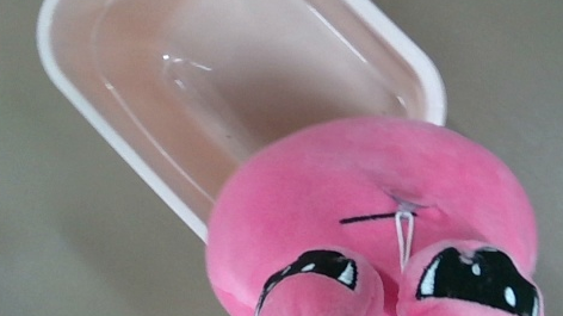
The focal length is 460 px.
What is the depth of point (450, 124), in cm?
48.7
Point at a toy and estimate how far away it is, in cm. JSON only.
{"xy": [377, 235], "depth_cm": 20.8}
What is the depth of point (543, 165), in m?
0.475
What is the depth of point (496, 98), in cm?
47.5
